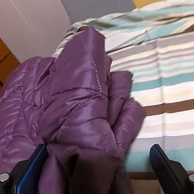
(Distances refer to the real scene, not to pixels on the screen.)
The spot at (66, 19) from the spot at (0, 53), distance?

approximately 80.4 cm

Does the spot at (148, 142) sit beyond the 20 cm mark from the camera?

no

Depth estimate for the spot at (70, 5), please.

approximately 76.9 cm

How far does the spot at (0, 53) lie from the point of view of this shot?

approximately 134.6 cm

